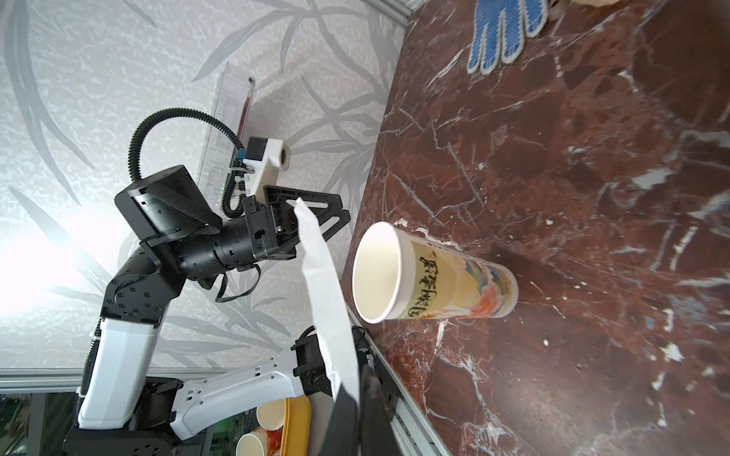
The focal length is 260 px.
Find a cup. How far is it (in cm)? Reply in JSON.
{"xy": [414, 279], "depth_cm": 21.4}
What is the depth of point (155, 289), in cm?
27.9
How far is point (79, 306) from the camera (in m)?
0.583
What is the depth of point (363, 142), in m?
0.745
